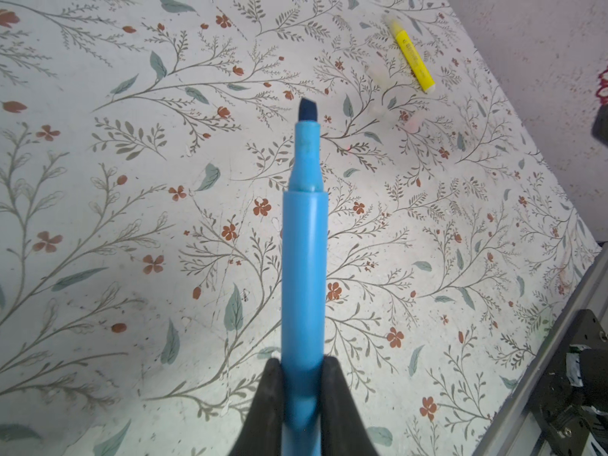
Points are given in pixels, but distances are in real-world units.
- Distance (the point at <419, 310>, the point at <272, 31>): 335 millimeters.
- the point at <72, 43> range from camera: 206 millimeters.
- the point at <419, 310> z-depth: 263 millimeters.
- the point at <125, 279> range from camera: 176 millimeters.
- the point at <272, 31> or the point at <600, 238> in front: The point at <272, 31>.
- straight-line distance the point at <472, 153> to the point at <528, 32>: 301 millimeters.
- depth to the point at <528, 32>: 474 millimeters.
